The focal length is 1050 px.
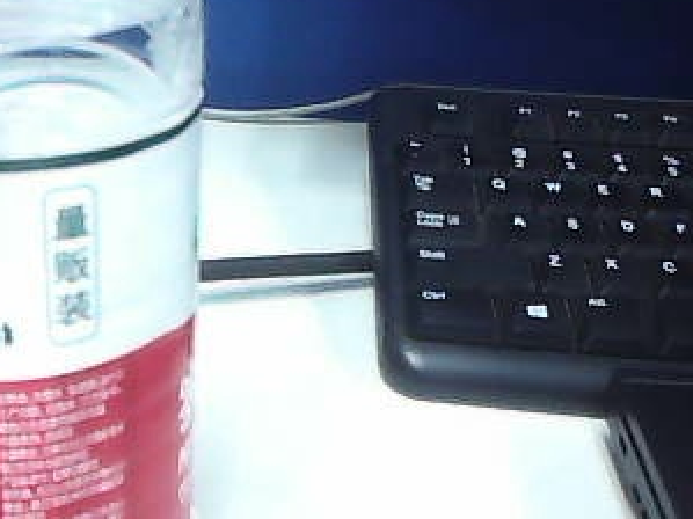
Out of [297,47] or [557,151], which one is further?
[297,47]

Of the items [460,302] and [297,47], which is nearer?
[460,302]

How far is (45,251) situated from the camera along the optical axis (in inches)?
6.29

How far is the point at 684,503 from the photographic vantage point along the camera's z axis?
252 millimetres

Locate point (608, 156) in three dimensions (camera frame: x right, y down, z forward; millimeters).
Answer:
(97, -38, 389)

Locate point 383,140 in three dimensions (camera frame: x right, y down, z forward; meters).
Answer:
(0.014, -0.045, 0.393)

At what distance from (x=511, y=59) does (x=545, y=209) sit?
16.8cm

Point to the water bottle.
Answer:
(1,212)

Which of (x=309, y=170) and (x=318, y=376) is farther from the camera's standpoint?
(x=309, y=170)

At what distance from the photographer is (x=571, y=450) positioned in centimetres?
30.4

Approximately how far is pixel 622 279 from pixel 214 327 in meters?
0.134

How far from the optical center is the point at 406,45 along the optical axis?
50.8cm

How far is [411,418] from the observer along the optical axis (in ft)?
1.025

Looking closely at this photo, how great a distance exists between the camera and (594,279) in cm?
34.1

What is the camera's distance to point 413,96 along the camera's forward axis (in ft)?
1.349

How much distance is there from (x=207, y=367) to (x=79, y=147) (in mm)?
180

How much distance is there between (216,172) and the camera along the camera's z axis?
1.513 ft

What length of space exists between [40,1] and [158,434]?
3.20 inches
